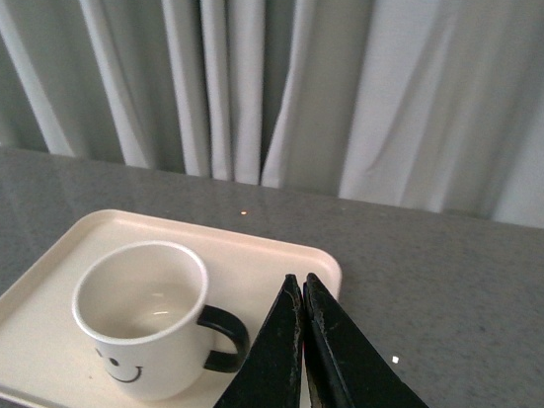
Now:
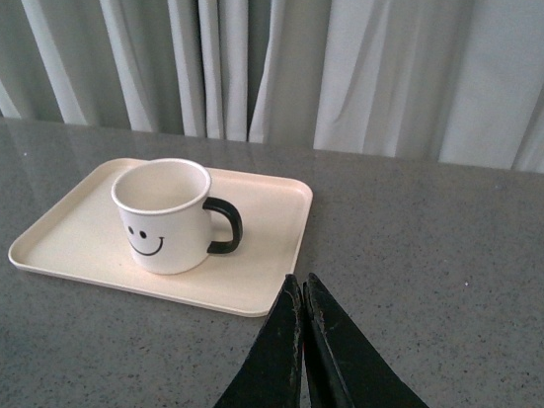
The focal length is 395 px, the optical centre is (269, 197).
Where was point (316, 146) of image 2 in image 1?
[342, 195]
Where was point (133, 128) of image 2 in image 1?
[127, 163]
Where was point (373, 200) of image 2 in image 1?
[417, 278]
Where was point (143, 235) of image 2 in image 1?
[115, 363]
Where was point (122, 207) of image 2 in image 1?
[83, 332]
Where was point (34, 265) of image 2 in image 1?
out of view
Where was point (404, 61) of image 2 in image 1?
[462, 103]
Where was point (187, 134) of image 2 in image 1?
[188, 173]
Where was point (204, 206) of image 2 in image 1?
[199, 323]
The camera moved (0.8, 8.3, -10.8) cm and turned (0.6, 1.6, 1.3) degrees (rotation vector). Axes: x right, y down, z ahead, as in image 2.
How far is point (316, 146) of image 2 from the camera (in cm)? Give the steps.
Same point in image 1: (342, 195)
Lens distortion: small
Without the rotation = (342, 195) rotated by (-0.6, -1.6, -1.3) degrees = (331, 198)
Disparity in y = 198 - 146 = 52 px
Pixels from centre = 198 - 197 = 1 px
Depth = (focal length · move down - pixels from centre · move ahead) / disparity = (395 · 8.3 - 1 · (-10.8)) / 52 = (3278.5 - (-10.8)) / 52 = 3289.3 / 52 = 63.3 cm
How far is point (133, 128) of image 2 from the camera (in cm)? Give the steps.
Same point in image 1: (127, 163)
Lens distortion: small
Without the rotation = (127, 163) rotated by (-0.6, -1.6, -1.3) degrees = (114, 170)
Disparity in y = 170 - 128 = 42 px
Pixels from centre = 170 - 197 = -27 px
Depth = (focal length · move down - pixels from centre · move ahead) / disparity = (395 · 8.3 - (-27) · (-10.8)) / 42 = (3278.5 - 291.6) / 42 = 2986.9 / 42 = 71.1 cm
